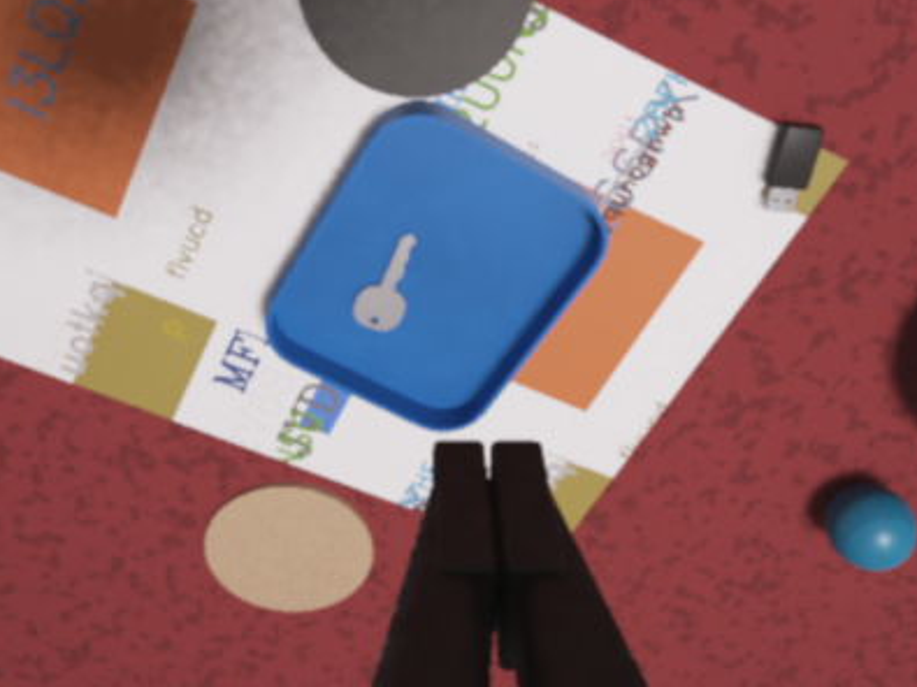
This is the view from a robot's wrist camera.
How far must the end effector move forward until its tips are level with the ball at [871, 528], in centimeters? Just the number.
26.3
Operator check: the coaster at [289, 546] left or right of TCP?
left
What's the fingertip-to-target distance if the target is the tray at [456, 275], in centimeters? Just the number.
31.7
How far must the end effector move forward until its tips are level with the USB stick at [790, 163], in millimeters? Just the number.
285
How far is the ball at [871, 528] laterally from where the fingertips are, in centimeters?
21.3 right
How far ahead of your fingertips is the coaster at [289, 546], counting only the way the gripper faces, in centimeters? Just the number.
29.8
